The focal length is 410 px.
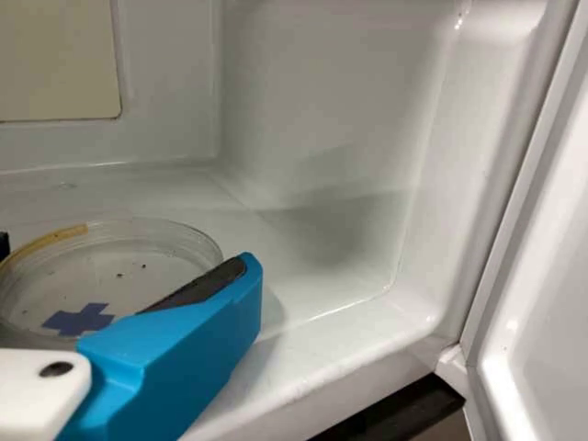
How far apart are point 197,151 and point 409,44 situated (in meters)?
0.202

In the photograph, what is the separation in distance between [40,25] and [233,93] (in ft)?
0.407

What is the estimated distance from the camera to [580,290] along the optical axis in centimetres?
13.5

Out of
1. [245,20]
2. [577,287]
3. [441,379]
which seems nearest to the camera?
[577,287]

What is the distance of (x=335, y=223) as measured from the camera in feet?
0.762

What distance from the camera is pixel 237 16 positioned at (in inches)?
11.09

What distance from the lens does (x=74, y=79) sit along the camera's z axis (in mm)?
273

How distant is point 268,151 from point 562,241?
0.600ft

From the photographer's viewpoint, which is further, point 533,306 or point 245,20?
point 245,20

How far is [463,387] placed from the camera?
0.596 ft

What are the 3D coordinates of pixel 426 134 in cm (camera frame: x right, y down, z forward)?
(5.6, -3.6, 17.5)

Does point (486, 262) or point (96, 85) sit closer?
point (486, 262)

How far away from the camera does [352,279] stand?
0.207 meters

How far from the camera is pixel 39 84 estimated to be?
266mm

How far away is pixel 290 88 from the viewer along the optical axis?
9.75 inches

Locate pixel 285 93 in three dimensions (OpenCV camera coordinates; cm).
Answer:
(-0.5, -7.7, 25.3)

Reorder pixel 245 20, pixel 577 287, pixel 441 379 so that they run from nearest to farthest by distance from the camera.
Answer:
pixel 577 287, pixel 441 379, pixel 245 20

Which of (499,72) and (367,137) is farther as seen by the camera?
(367,137)

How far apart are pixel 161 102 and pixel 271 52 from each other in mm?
96

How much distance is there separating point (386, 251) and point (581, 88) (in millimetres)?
104

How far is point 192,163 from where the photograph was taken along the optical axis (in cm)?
32.7

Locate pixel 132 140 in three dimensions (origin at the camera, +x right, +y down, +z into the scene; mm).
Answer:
(-119, -59, 308)

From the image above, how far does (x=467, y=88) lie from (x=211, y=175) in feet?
0.656
